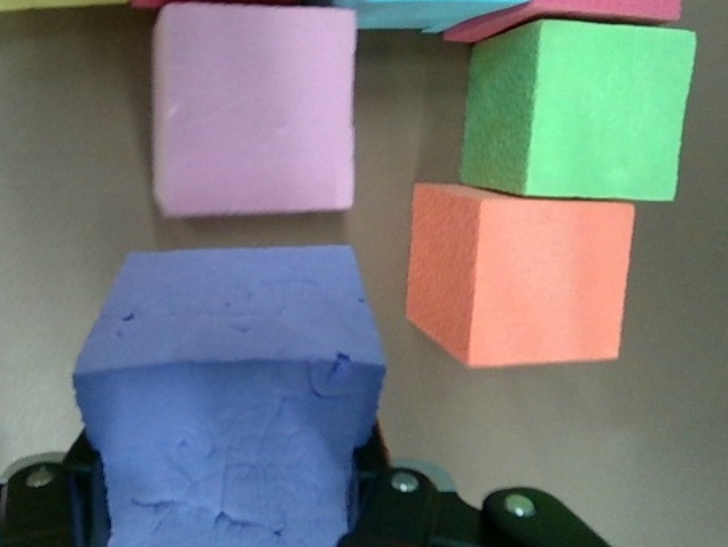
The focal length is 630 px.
In the picture, is moving to the pink block at x=253, y=108 from the centre a move away from or towards the right edge? Answer: away from
If I tell you to grab whichever is farther left in the image, which do you take, the orange block at x=519, y=272 or the pink block at x=253, y=108? Answer: the pink block
Which way, right or left in the image, would the orange block at x=519, y=272 be shoved if the purple block at x=225, y=436 were pushed straight into it? Answer: right
Sorting the purple block at x=225, y=436 and the orange block at x=519, y=272 by pixel row counted from the top, largest first, which ends up first in the list: the purple block at x=225, y=436 or the orange block at x=519, y=272? Answer: the purple block
